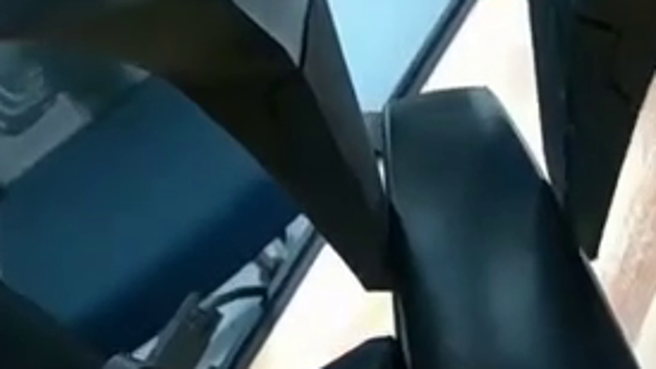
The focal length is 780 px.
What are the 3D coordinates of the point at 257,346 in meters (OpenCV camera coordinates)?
(-0.033, 0.082, 0.404)

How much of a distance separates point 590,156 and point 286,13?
0.155 ft

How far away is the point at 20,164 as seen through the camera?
4.289 feet

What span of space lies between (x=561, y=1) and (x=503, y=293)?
0.134ft

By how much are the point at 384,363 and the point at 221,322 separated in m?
0.32

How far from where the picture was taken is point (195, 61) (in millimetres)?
91

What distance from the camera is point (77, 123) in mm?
1351

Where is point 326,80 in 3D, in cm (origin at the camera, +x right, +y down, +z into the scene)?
(0.0, -1.4, 10.8)

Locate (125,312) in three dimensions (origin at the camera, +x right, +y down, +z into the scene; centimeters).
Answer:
(-24.4, 16.2, 104.3)

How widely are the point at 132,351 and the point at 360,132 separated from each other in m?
1.01

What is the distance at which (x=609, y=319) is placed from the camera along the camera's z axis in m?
0.10

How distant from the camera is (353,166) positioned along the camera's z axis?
113 millimetres

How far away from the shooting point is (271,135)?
105 millimetres

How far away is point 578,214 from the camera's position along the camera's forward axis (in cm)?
11.8

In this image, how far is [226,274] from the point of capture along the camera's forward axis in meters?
1.07

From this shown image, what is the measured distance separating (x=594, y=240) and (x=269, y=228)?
0.95 metres

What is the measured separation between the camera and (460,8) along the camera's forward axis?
1.599ft
